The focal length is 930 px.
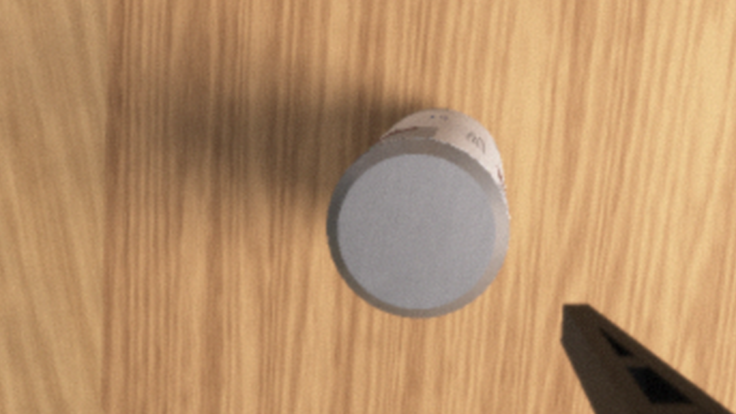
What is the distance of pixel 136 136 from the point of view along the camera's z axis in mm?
409

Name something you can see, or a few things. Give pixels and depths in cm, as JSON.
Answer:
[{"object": "can", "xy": [421, 217], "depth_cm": 26.3}]

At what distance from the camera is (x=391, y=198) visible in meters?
0.263

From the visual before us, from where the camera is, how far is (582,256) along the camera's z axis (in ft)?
1.291

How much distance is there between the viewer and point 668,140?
381mm

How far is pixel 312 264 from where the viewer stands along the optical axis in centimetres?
40.9
